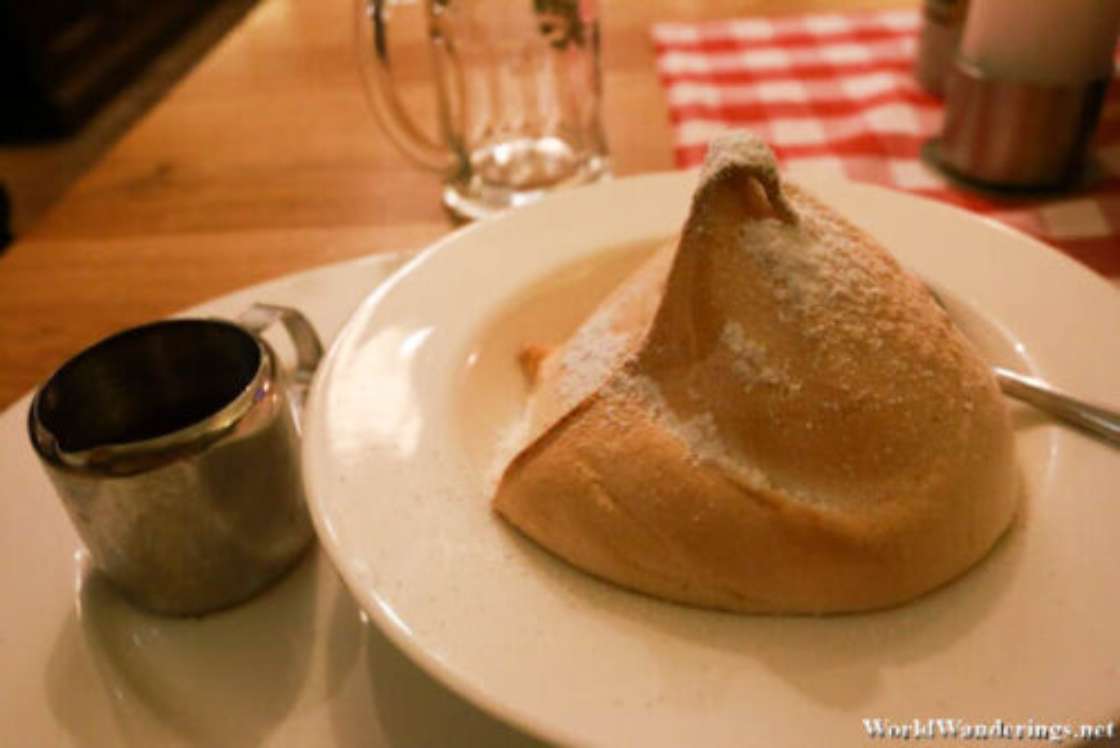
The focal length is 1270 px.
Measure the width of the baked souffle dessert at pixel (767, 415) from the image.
13.0 cm
